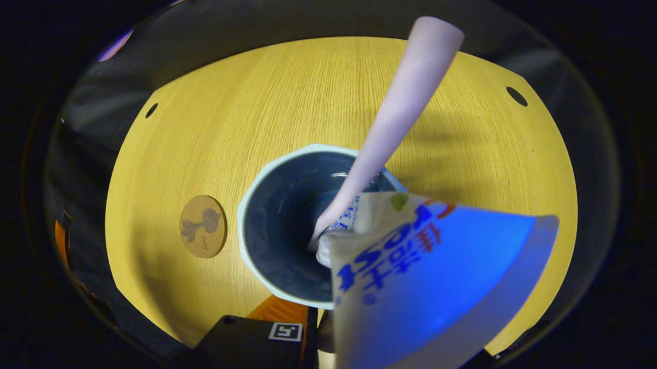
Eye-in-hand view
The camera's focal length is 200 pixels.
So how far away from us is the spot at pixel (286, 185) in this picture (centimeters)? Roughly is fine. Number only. 10
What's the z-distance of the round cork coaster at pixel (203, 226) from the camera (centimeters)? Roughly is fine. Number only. 19
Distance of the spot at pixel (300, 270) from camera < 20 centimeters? yep
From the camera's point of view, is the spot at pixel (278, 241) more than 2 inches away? yep
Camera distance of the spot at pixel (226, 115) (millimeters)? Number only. 237
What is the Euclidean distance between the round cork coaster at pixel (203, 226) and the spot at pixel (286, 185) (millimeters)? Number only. 161
